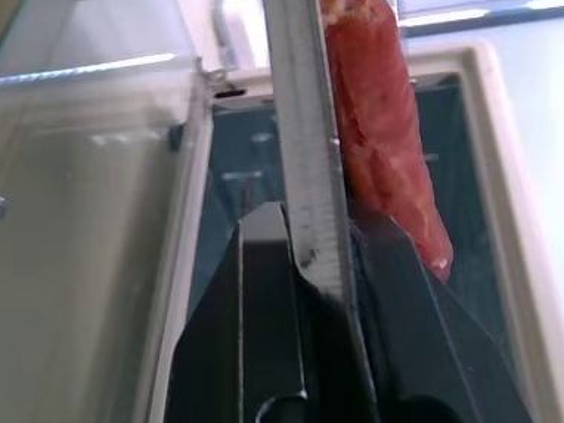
In this image, the spot at pixel 501,260 is behind the spot at pixel 319,180 by roughly 172 mm.
In this image, the spot at pixel 521,370 is behind the spot at pixel 390,210 by roughly 118 mm.
In this image, the spot at pixel 480,46 is behind the spot at pixel 145,404 by roughly 65 mm.
Measured from the camera, the spot at pixel 276,324 is 62 mm away.
The spot at pixel 501,260 lies at a distance from the spot at pixel 480,46 of about 113 mm.
